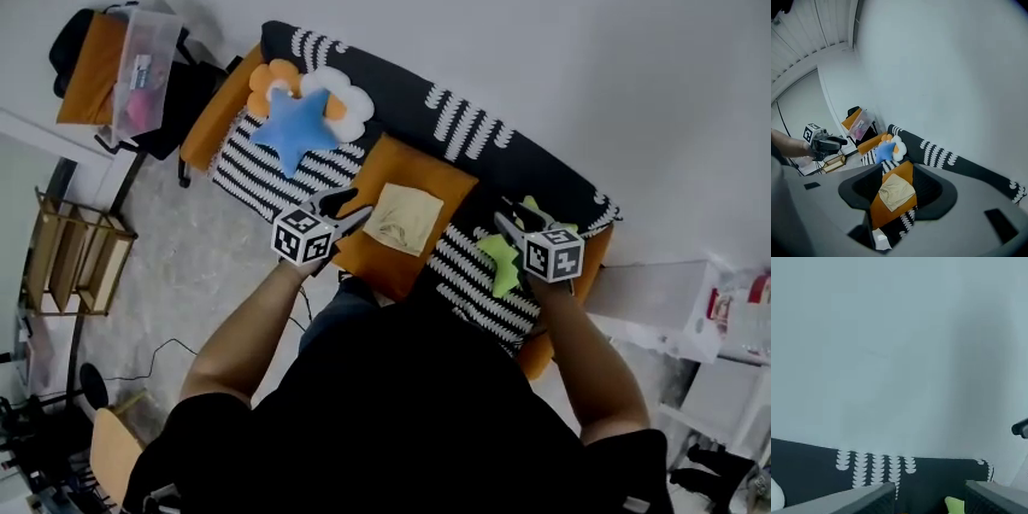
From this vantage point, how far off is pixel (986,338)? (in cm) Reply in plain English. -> The camera sees pixel (986,338) at a depth of 64.3 cm.
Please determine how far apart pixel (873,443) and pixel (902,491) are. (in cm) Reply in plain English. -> Measured in 3D, the distance from pixel (873,443) to pixel (902,491) is 23.4 cm.
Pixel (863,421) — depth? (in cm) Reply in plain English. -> In this image, the depth of pixel (863,421) is roughly 61.5 cm.
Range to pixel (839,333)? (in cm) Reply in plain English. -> The distance between the lens and pixel (839,333) is 54.3 cm.
